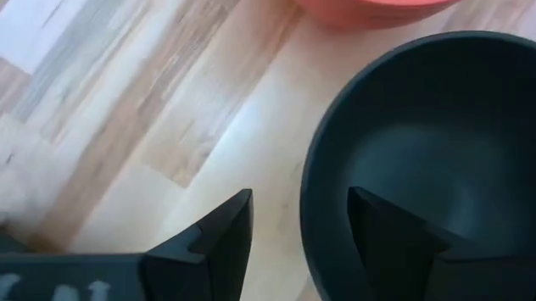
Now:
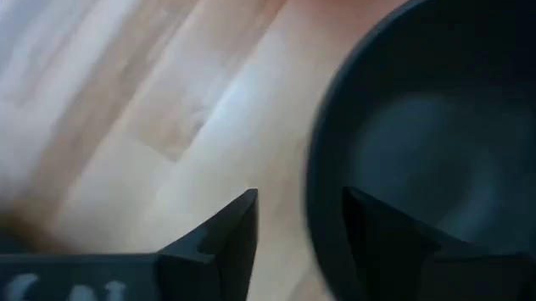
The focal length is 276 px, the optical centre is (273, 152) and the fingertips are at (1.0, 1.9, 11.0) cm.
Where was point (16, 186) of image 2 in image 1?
[44, 209]
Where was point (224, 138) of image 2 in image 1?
[228, 164]
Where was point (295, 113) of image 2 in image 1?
[292, 142]
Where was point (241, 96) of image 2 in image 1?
[244, 128]
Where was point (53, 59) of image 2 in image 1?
[81, 99]
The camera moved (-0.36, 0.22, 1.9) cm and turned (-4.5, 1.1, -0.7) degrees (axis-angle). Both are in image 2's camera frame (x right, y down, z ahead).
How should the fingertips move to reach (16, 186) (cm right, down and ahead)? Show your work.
In image 1: (44, 209)
Lens distortion: small
With the camera's turn undone = (44, 209) rotated by (4.5, -1.1, 0.7) degrees = (37, 185)
Shift in x = 37 - 16 = 21 px
Pixels from centre = 37 - 273 = -236 px
Depth = (focal length × move right - pixels from centre × move ahead) / shift = (276 × (-0.36) - (-236) × 1.9) / 21 = (-99.36 - (-448.4)) / 21 = 349.04 / 21 = 16.6 cm
Right of the camera ≈ -15.7 cm
Down from the camera ≈ 2.1 cm
Offset = (right, down, depth) - fingertips = (-15.7, 2.1, 16.6) - (1.0, 1.9, 11.0) = (-16.7, 0.2, 5.6) cm
Would the fingertips close on that exact spot? no
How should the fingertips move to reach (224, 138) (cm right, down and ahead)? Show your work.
In image 1: (228, 164)
Lens distortion: small
With the camera's turn undone = (228, 164) rotated by (4.5, -1.1, 0.7) degrees = (223, 142)
Shift in y = 142 - 138 = 4 px, too small to triangulate
Depth ≈ 16.8 cm
Right of the camera = (x - centre x) × depth / focal length = (224 - 273) × 16.8 / 276 = -3.0 cm
Down from the camera = (y - centre y) × depth / focal length = (138 - 152) × 16.8 / 276 = -0.9 cm
Offset = (right, down, depth) - fingertips = (-3.0, -0.9, 16.8) - (1.0, 1.9, 11.0) = (-4.0, -2.8, 5.8) cm
Would the fingertips close on that exact spot? no
